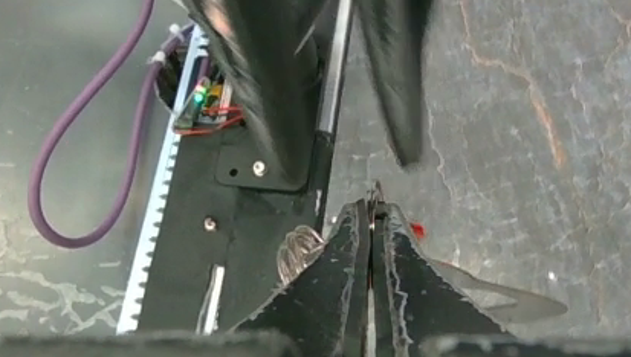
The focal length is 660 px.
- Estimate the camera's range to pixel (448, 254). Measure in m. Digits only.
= 0.452
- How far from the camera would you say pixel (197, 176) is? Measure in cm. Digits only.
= 49.8
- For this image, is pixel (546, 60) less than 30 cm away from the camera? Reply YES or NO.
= NO
